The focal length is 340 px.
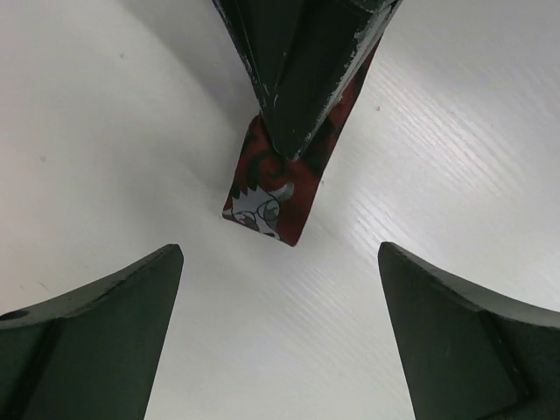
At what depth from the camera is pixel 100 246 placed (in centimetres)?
22.0

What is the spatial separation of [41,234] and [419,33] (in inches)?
10.37

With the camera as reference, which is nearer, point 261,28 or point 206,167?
point 261,28

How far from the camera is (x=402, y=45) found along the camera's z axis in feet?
0.65

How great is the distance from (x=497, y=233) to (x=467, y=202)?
0.03m

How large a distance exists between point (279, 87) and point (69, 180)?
0.15m

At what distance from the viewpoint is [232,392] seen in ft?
0.79

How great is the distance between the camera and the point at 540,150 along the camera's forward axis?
20.8 cm

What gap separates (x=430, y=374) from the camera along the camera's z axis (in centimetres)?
10.0

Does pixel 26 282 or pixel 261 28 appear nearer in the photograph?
pixel 261 28

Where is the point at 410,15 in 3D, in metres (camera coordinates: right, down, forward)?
(0.075, -0.111, 0.194)

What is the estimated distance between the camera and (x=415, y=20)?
19.5cm

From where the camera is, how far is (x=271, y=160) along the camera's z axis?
0.553 ft

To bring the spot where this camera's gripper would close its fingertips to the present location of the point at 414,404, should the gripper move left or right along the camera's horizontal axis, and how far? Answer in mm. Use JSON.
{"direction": "right", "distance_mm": 47}

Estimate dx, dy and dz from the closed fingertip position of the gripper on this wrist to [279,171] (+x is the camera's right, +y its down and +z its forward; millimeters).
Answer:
(2, -36, 19)

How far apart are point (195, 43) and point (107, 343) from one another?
6.70 inches

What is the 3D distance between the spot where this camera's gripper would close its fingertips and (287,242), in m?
0.03

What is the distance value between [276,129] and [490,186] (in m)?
0.15

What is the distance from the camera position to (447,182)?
0.21 meters

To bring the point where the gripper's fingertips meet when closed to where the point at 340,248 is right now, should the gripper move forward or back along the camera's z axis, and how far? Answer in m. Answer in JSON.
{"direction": "forward", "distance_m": 0.071}

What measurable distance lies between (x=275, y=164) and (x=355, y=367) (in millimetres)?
160

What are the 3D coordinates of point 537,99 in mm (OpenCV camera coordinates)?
(155, -65, 203)

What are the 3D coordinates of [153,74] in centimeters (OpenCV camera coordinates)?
(-7.4, -7.9, 20.1)

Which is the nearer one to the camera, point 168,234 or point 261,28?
point 261,28

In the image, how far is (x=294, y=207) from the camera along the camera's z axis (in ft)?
0.56
